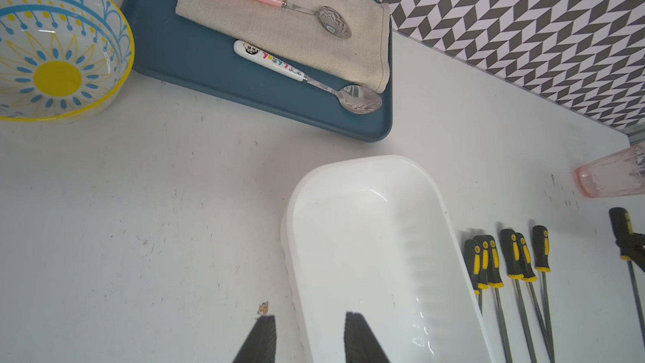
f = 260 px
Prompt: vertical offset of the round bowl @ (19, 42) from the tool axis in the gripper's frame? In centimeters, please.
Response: 8 centimeters up

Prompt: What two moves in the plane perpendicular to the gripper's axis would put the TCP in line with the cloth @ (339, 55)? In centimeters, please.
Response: 6 centimeters right, 6 centimeters up

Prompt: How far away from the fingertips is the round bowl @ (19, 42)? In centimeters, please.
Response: 32 centimeters

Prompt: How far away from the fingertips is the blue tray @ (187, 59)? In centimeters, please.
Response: 28 centimeters

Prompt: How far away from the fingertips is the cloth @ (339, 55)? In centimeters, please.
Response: 32 centimeters

